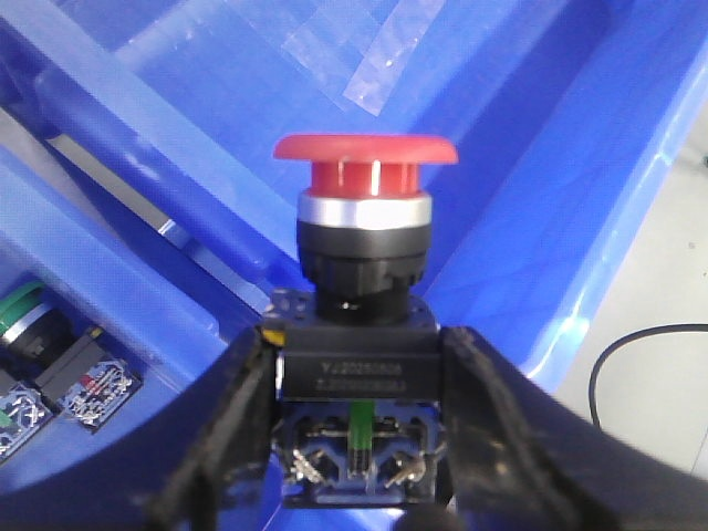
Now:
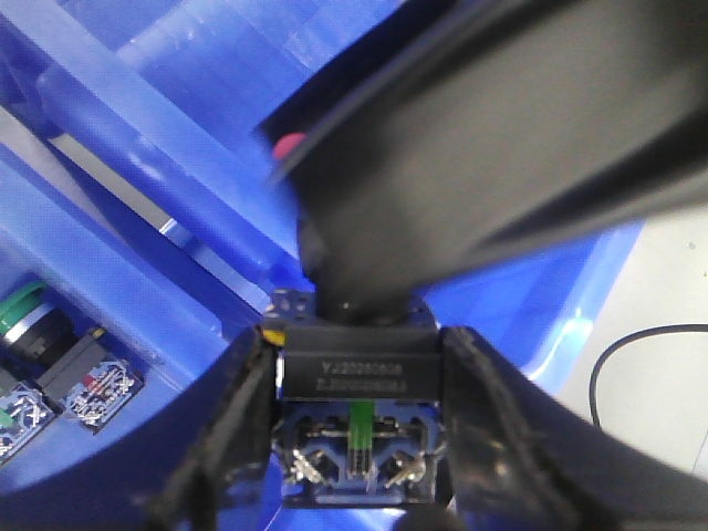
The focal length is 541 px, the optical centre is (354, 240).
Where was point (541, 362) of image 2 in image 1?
[538, 361]
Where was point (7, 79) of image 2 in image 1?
[5, 79]
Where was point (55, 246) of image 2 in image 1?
[53, 246]
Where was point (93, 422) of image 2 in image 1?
[91, 421]
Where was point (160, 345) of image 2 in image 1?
[158, 345]
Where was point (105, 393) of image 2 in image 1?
[103, 393]
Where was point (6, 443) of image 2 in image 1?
[4, 442]
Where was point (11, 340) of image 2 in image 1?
[9, 339]
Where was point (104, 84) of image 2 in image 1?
[102, 85]
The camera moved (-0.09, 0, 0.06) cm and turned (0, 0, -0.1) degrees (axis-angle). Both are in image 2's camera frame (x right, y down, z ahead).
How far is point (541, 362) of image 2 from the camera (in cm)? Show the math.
In image 1: (538, 361)
Lens distortion: small
Corrected for the turn = (538, 361) rotated by (0, 0, 0.1) degrees = (538, 361)
Disparity in x = 538 - 541 = -3 px, too small to triangulate
Depth ~ 20.4 cm
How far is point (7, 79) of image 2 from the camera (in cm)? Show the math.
In image 1: (5, 79)
Lens distortion: small
Corrected for the turn = (5, 79) rotated by (0, 0, 0.1) degrees = (5, 78)
Disparity in x = 5 - 7 = -2 px, too small to triangulate
Depth ~ 24.4 cm
